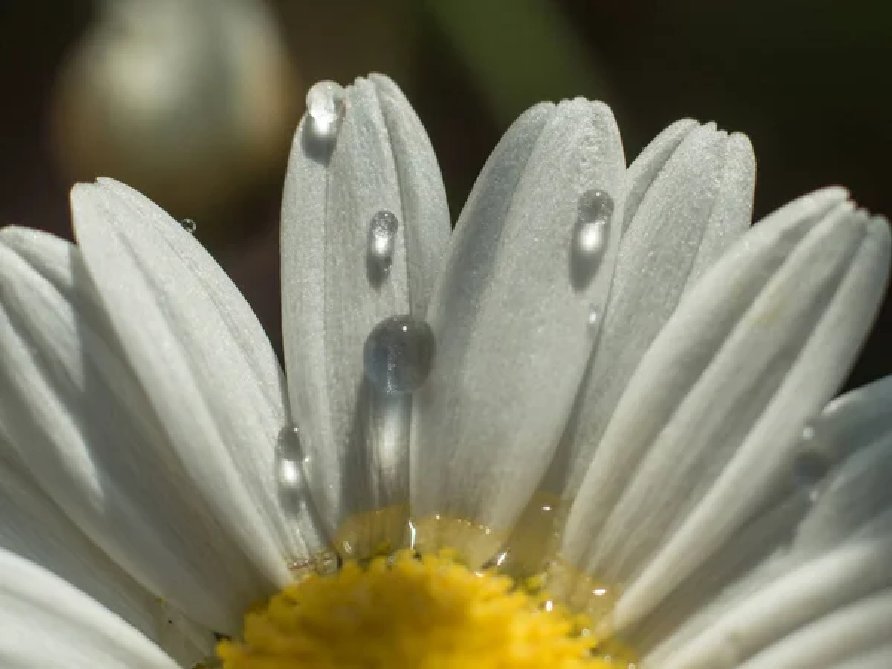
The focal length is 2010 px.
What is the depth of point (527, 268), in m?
0.056
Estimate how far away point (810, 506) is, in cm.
5.2
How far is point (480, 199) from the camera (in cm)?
5.6
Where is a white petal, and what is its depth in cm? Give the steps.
Pixel: (354, 290)
Opposite edges: (332, 531), (372, 76)
Size in the image = √((372 − 332)² + (531 − 76)²) = 457 px
True size ≈ 1.3 cm
Depth = focal length × true size / size in the image = 2010 × 1.3 / 457 = 5.7 cm
